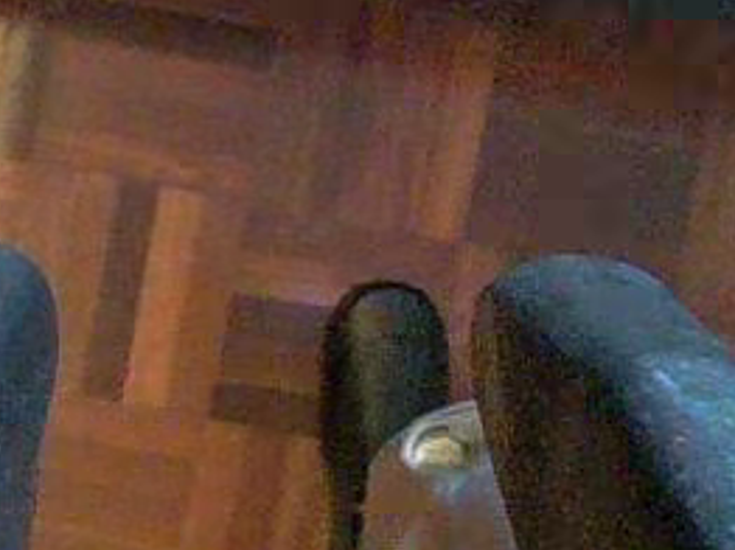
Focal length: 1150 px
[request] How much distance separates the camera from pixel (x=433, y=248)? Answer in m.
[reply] 0.666
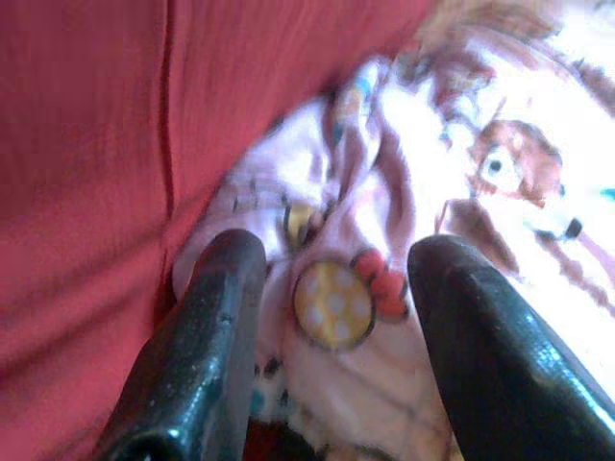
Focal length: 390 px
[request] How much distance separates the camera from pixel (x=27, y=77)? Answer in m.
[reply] 0.095
